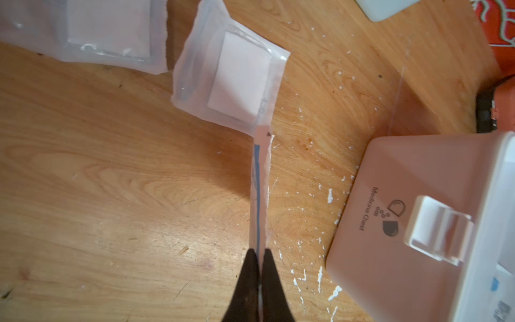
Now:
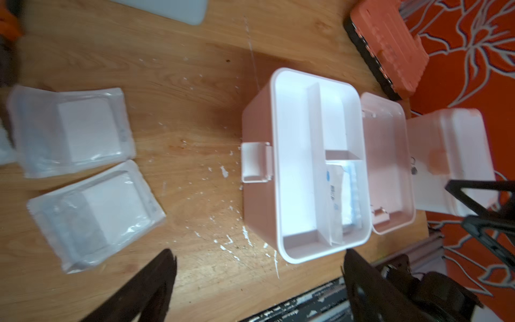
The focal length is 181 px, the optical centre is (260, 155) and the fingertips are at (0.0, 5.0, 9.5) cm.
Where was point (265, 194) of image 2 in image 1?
[428, 274]
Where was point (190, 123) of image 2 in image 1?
[324, 126]
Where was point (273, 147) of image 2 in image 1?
[476, 227]
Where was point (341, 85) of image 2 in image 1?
out of view
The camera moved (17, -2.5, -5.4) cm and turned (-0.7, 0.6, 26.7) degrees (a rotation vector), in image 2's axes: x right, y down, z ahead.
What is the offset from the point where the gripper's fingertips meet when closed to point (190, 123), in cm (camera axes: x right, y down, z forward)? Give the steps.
Match in image 1: (324, 126)
Lens distortion: small
Without the rotation = (324, 126) rotated by (0.7, -0.6, -26.7) degrees = (302, 99)
Shift in x = 302 − 190 = 112 px
Pixels from centre = 302 − 260 = 42 px
Depth = (focal length × move right − pixels from centre × move ahead) ÷ shift = (181 × 17 − 42 × (-5.4)) ÷ 112 = (3077 − (-226.8)) ÷ 112 = 3303.8 ÷ 112 = 29.5 cm
Right of the camera ≈ -11.4 cm
Down from the camera ≈ -4.9 cm
Offset = (right, down, depth) − fingertips = (-11.4, -4.9, 29.5) − (0.0, 5.0, 9.5) = (-11.4, -9.9, 20.0) cm
Is that point where the fingertips would close? no
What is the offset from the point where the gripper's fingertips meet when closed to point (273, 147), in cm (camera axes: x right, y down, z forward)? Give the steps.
Match in image 1: (476, 227)
Lens distortion: small
Without the rotation = (476, 227) rotated by (0.7, -0.6, -26.7) degrees = (480, 121)
Shift in x = 480 − 273 = 207 px
Pixels from centre = 480 − 260 = 220 px
Depth = (focal length × move right − pixels from centre × move ahead) ÷ shift = (181 × 17 − 220 × (-5.4)) ÷ 207 = (3077 − (-1188)) ÷ 207 = 4265 ÷ 207 = 20.6 cm
Right of the camera = (x − centre x) × depth ÷ focal length = (273 − 260) × 20.6 ÷ 181 = 1.5 cm
Down from the camera = (y − centre y) × depth ÷ focal length = (147 − 155) × 20.6 ÷ 181 = -0.9 cm
Offset = (right, down, depth) − fingertips = (1.5, -0.9, 20.6) − (0.0, 5.0, 9.5) = (1.5, -5.9, 11.1) cm
Is that point where the fingertips would close? no
